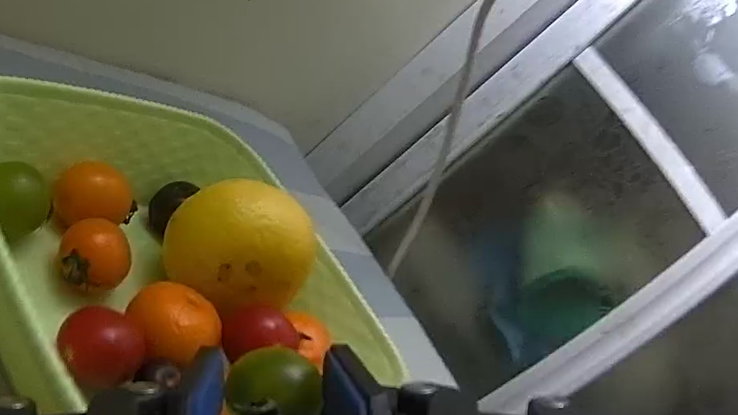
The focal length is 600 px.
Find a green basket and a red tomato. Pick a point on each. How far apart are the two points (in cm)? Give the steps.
Green basket: pixel (43, 124), depth ~ 22.8 cm
Red tomato: pixel (250, 328), depth ~ 22.8 cm
Difference across the image ~ 11.6 cm
Depth difference = 22.8 - 22.8 = 0.0 cm
Distance = sqrt(difference across the image**2 + depth difference**2) = sqrt(11.6**2 + 0.0**2) = 11.6 cm
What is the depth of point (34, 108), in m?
0.219
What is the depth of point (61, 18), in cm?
35.6
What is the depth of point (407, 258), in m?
0.635
